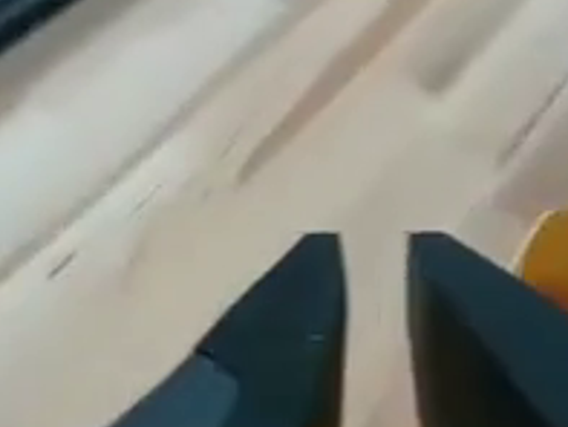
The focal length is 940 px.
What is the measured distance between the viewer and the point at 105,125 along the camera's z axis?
45.2 cm

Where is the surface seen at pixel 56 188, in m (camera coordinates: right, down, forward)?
(-0.103, -0.012, 0.428)

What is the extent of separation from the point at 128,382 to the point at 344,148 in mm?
158

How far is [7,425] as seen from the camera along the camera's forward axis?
0.36 metres

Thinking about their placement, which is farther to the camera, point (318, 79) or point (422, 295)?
point (318, 79)

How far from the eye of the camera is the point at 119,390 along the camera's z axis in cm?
37.7

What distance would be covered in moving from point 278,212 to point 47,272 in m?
0.11

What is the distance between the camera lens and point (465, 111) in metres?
0.49

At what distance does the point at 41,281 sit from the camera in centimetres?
40.0

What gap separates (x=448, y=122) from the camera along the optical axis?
480 mm

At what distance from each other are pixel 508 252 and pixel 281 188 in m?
0.11

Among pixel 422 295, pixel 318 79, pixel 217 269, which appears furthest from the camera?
pixel 318 79

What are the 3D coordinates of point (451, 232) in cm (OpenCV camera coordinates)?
(7.9, 0.8, 44.1)

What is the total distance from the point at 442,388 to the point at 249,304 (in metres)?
0.02

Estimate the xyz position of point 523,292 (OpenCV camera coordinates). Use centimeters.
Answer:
(2.3, 0.7, 8.9)

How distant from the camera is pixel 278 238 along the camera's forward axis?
1.401 feet

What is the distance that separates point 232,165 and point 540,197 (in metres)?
0.15

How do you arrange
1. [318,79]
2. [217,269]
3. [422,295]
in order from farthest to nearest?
[318,79], [217,269], [422,295]

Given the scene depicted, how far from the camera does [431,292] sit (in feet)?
0.30

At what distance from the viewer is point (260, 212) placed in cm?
43.4

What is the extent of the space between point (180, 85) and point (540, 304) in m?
0.40
